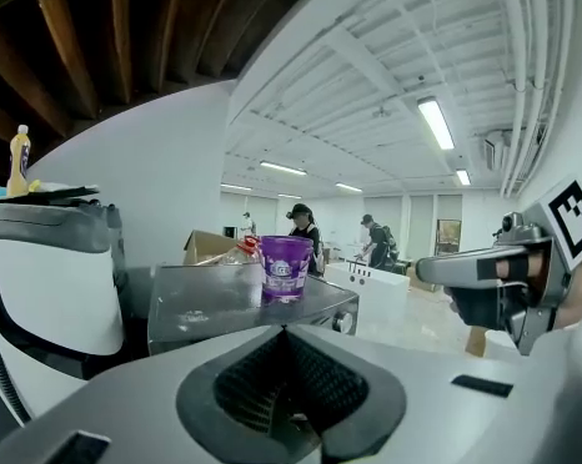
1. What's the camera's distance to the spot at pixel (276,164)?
Depth: 174.3 in.
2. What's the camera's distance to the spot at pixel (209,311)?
Depth: 15.3 in.
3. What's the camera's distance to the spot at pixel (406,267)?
Depth: 170.0 in.
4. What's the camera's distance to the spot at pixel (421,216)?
Depth: 194.6 in.
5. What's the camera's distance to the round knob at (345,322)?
Depth: 20.0 in.
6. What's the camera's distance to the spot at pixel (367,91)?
Depth: 73.2 in.
